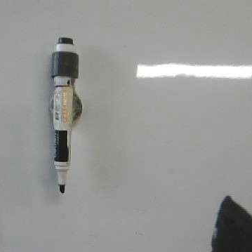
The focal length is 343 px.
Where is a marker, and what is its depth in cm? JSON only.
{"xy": [63, 119], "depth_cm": 30.5}
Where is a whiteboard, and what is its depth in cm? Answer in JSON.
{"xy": [169, 162], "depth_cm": 33.2}
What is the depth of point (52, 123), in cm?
33.1
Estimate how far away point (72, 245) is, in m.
0.35
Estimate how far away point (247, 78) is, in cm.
31.5
